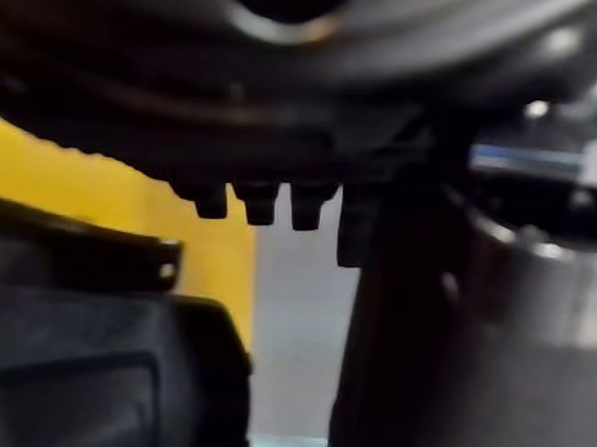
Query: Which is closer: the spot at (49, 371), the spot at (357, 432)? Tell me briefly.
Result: It looks like the spot at (357, 432) is nearer.
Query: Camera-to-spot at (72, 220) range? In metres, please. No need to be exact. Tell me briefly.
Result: It's roughly 0.17 m from the lens.
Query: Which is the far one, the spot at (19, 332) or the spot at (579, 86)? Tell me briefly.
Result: The spot at (19, 332) is further away.
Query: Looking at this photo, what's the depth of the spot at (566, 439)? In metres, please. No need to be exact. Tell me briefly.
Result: 0.05 m or so.
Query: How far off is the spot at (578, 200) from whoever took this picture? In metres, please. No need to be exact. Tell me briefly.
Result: I'd estimate 0.05 m.
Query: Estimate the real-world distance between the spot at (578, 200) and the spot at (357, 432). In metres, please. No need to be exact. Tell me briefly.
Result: It comes to 0.05 m.
